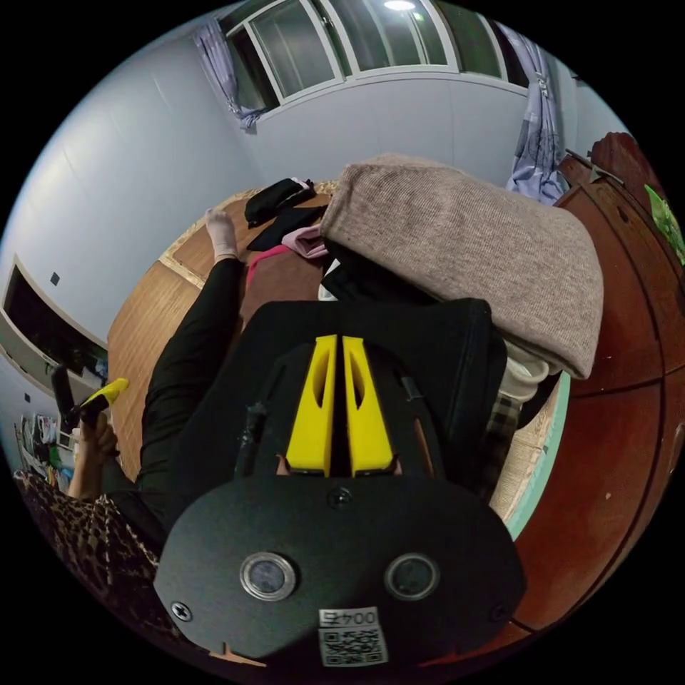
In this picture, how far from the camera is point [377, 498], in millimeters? Point [377, 498] sits about 45 mm away.
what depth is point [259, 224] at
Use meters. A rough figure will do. Depth: 0.97 m.
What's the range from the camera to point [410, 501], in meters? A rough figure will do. Somewhere near 0.04 m.
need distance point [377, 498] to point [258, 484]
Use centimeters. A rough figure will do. The distance is about 3 cm.
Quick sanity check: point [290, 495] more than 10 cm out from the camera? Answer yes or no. No
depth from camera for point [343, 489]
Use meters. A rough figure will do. 0.05 m from the camera.
